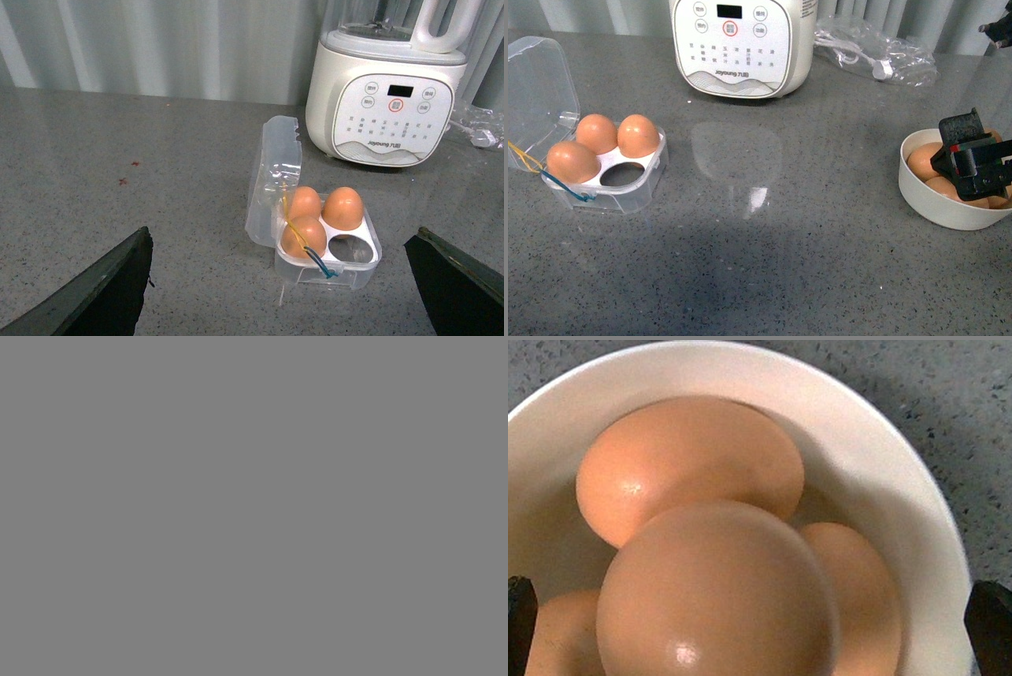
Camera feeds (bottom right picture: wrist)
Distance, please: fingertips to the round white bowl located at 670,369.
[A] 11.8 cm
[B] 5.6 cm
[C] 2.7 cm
B
